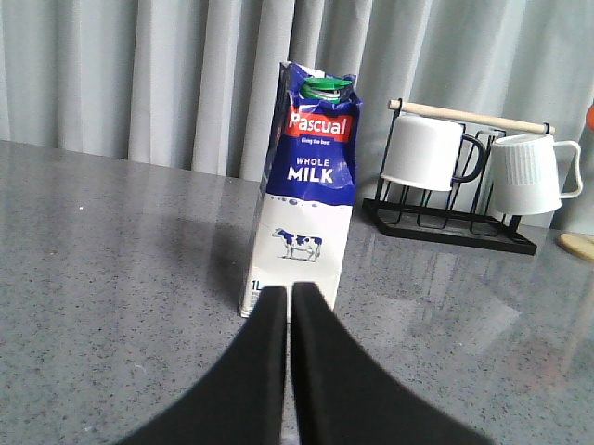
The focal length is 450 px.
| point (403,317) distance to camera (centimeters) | 41 |
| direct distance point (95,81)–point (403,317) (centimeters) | 62 |
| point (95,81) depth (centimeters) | 75 |
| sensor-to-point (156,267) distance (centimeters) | 42 |
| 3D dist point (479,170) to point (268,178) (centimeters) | 39 |
